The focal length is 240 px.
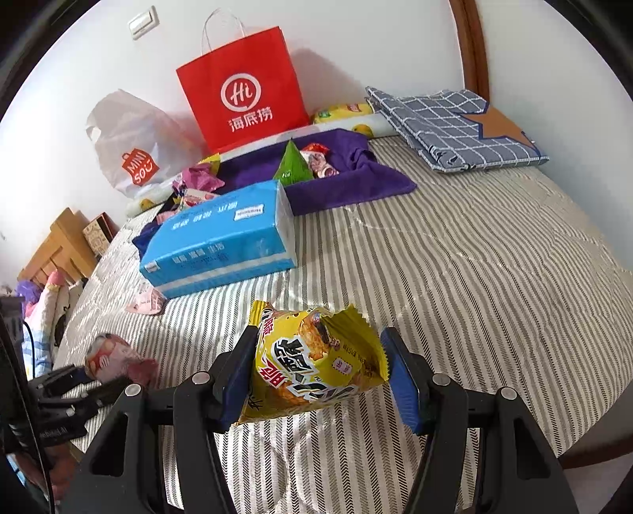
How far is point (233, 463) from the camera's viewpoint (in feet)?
0.373

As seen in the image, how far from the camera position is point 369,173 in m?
0.253

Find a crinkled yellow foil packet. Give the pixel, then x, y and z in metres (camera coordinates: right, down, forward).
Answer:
[317, 364], at (-0.002, 0.033, 0.080)

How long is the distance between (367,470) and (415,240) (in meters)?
0.189

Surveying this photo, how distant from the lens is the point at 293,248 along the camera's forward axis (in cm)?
22.5

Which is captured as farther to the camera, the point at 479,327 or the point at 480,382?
the point at 479,327

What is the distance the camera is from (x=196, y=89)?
34.3cm

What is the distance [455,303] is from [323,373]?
0.127 meters

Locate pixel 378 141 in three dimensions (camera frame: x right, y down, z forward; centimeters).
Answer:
(10.6, -23.8, 40.1)

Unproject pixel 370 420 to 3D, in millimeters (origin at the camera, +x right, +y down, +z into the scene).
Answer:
(29, 89, 123)

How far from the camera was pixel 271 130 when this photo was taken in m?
0.433

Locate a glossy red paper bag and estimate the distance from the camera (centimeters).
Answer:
(245,91), 36.6 centimeters

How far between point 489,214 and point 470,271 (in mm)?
94

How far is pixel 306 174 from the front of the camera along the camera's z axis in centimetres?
28.1

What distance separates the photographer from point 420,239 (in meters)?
0.212

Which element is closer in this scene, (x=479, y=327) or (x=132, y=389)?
(x=132, y=389)

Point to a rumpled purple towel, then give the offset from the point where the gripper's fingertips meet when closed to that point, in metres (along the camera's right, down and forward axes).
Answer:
(348, 186), offset (0.029, -0.128, 0.128)

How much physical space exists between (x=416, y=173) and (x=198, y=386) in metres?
0.331

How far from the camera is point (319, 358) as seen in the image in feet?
0.260

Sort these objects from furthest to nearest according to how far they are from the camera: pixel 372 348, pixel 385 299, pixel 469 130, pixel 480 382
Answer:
pixel 469 130 > pixel 385 299 > pixel 480 382 > pixel 372 348
